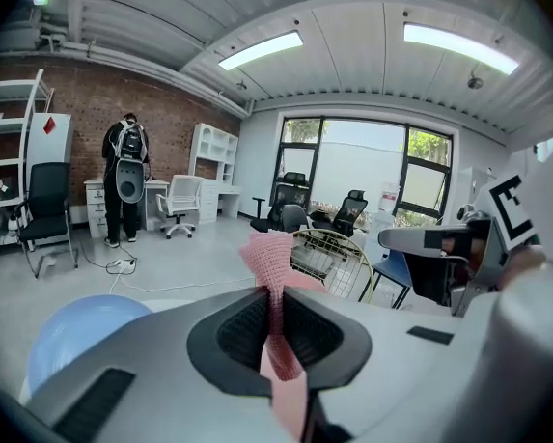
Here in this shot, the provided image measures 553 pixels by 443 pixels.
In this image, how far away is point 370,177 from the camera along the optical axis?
7.524ft

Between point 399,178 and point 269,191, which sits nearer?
point 399,178

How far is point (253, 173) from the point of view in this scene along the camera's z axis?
125.50 inches

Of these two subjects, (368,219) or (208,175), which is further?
(208,175)

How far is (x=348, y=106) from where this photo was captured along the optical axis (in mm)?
1981

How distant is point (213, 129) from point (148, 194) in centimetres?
170.5

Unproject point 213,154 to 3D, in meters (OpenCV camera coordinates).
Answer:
(-1.273, -1.346, 2.642)

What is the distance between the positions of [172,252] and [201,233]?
0.686 meters

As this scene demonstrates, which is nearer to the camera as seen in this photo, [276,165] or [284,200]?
[284,200]

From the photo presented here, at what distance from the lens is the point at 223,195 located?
3244 millimetres

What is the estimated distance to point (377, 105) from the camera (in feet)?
5.641

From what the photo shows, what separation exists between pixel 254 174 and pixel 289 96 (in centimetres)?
182.5

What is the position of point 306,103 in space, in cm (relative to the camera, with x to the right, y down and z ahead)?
(58.6, -225.3, 228.7)

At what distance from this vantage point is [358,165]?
2.359 meters

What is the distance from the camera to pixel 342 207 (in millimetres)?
2297

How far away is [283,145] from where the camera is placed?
9.909 ft

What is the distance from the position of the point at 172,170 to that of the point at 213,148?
92.2 cm
